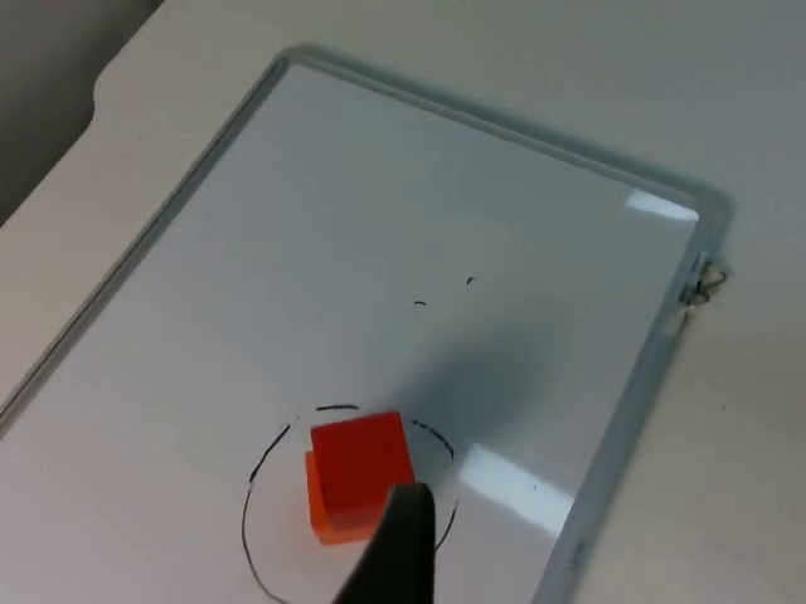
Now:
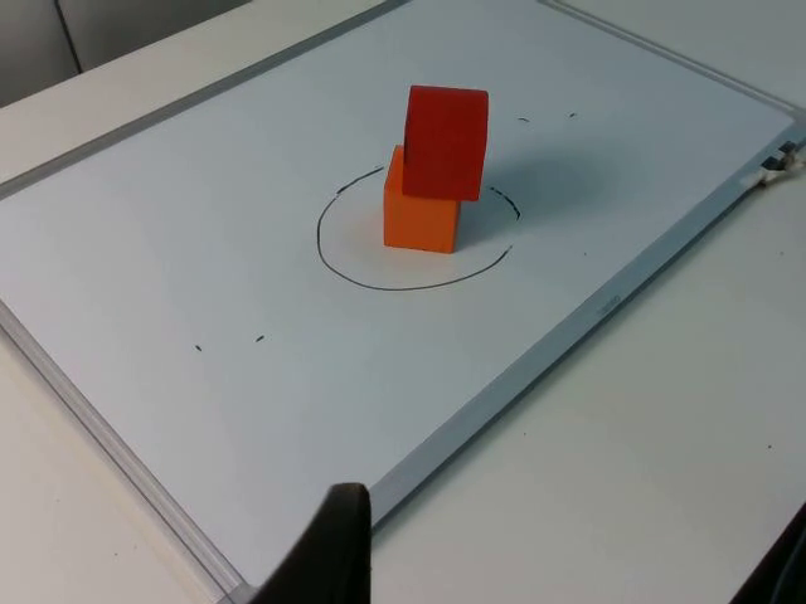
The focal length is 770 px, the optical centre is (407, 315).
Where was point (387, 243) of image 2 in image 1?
[323, 543]
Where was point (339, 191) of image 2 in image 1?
[251, 478]
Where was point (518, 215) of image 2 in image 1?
[452, 453]
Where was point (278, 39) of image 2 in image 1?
[112, 237]
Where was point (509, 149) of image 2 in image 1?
[417, 352]
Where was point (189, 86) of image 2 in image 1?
[29, 345]
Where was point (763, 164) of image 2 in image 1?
[681, 298]
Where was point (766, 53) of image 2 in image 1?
[650, 116]
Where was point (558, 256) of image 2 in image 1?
[506, 501]
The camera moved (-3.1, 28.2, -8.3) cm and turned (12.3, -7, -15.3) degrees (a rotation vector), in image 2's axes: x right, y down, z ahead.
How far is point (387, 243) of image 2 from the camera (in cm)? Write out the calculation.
Match in image 1: (323, 543)
Lens distortion: small
Corrected for the turn = (323, 543) rotated by (-12.3, 7, 15.3) degrees = (329, 711)
Shift in y = 711 - 243 = 468 px
Pixels from centre = 711 - 315 = 396 px
Depth = (focal length × move down - pixels from centre × move ahead) / shift = (770 × 28.2 - 396 × (-8.3)) / 468 = (21714 - (-3286.8)) / 468 = 25000.8 / 468 = 53.4 cm
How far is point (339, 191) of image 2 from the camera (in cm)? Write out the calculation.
Match in image 1: (251, 478)
Lens distortion: small
Corrected for the turn = (251, 478) rotated by (-12.3, 7, 15.3) degrees = (278, 616)
Shift in y = 616 - 191 = 425 px
Pixels from centre = 616 - 315 = 301 px
Depth = (focal length × move down - pixels from centre × move ahead) / shift = (770 × 28.2 - 301 × (-8.3)) / 425 = (21714 - (-2498.3)) / 425 = 24212.3 / 425 = 57.0 cm
